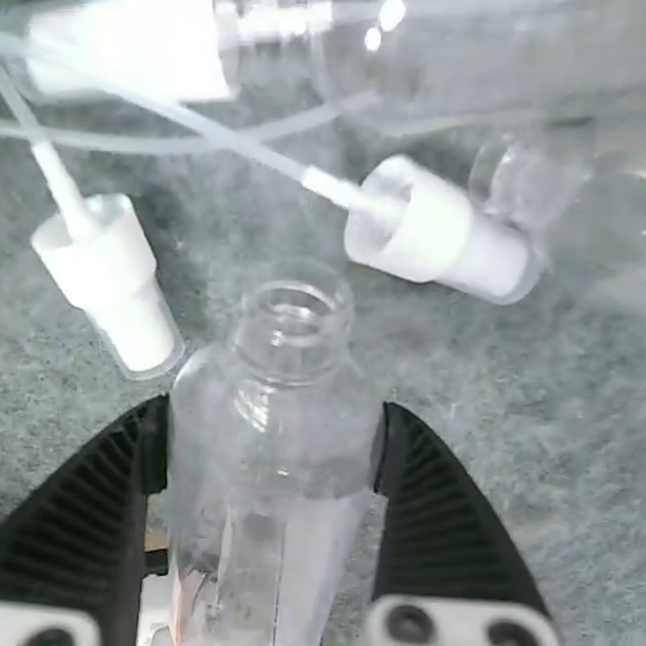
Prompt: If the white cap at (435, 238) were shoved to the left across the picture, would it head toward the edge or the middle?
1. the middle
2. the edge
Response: 1.

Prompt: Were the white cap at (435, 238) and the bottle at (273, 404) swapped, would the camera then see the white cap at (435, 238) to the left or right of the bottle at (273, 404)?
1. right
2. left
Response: 2.

